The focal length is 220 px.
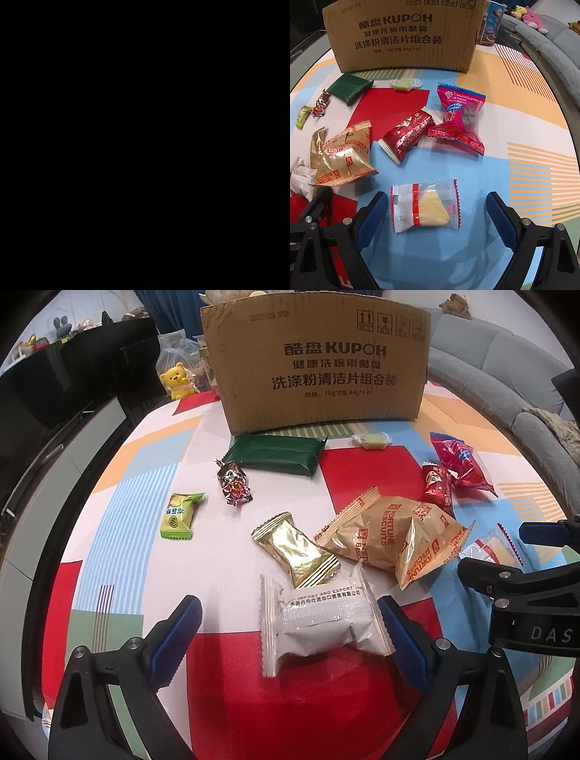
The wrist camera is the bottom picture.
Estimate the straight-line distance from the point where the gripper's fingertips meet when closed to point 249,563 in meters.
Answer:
0.03

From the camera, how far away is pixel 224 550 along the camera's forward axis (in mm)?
148

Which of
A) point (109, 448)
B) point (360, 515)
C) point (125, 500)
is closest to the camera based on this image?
point (360, 515)

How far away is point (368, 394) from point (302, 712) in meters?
0.27

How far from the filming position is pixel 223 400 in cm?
18.2

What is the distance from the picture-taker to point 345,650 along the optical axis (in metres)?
0.10

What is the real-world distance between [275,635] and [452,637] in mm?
105

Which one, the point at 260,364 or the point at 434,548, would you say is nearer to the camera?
the point at 434,548

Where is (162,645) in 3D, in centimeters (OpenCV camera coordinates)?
(-4.7, 4.2, 6.7)

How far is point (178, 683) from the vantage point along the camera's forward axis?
99 mm

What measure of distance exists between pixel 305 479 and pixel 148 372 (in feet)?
6.95

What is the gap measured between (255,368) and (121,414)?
167.3cm

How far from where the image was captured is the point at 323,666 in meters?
0.10

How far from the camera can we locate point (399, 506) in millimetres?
107

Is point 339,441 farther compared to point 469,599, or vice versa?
point 339,441

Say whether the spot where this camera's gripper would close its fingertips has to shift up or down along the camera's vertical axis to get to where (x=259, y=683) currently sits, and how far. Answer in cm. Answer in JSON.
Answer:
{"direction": "down", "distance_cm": 4.4}

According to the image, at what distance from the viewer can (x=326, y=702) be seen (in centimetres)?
8.9

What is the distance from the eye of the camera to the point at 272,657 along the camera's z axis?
0.306ft

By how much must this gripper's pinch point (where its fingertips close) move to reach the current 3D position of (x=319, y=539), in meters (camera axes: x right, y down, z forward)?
(0.020, -0.032, 0.004)

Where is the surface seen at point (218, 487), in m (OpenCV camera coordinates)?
(-0.061, -0.042, 0.186)

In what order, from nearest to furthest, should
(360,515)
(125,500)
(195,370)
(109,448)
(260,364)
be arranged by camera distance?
(360,515) < (260,364) < (125,500) < (195,370) < (109,448)

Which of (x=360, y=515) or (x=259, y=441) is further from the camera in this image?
(x=259, y=441)

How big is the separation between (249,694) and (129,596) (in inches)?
4.50

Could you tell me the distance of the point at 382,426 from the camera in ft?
0.72

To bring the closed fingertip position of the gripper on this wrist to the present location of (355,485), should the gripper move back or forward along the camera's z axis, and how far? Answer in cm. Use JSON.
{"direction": "forward", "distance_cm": 3.8}

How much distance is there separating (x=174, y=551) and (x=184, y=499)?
4.2cm

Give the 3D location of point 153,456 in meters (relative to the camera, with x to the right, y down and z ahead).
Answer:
(-0.176, -0.105, 0.243)
